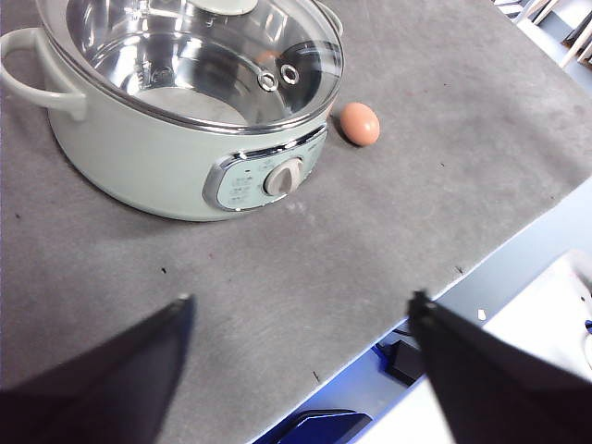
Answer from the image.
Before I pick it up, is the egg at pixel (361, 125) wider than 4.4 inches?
no

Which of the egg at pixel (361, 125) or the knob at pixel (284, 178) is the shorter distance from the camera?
the knob

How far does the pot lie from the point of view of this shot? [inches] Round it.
18 inches

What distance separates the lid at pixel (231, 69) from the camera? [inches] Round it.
18 inches

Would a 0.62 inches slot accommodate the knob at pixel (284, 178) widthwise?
no

